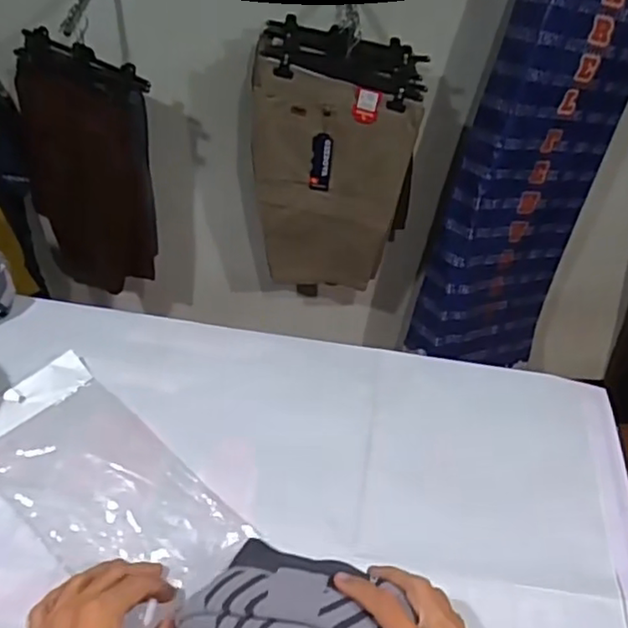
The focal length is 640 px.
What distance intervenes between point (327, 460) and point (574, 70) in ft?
3.691

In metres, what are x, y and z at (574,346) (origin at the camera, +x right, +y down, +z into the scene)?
(0.798, 0.099, 1.952)

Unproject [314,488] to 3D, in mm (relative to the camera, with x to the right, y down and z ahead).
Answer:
(0, 164, 599)

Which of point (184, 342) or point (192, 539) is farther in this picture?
point (184, 342)

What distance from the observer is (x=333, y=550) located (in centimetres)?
55.2

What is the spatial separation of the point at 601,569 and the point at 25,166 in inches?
58.63

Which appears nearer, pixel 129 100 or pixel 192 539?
pixel 192 539

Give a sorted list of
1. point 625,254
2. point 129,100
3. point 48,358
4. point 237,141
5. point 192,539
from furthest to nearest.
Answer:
point 625,254, point 237,141, point 129,100, point 48,358, point 192,539

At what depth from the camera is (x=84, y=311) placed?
29.38 inches

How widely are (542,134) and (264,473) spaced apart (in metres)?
1.127

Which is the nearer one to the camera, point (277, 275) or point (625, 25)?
point (625, 25)

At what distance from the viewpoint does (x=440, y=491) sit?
0.602 meters

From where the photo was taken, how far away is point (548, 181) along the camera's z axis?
1.520 metres

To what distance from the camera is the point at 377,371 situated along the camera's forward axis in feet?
2.293

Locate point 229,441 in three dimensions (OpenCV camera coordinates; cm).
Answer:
(-8.3, 12.6, 63.1)

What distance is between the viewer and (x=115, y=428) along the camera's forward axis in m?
0.634

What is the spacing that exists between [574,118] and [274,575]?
1.296m

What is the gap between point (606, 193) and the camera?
1.754m

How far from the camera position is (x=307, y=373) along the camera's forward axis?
2.296 ft

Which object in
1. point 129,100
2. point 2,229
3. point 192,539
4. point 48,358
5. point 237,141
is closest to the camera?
point 192,539

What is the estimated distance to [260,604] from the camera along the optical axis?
0.452 metres

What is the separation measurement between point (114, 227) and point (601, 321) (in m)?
1.410
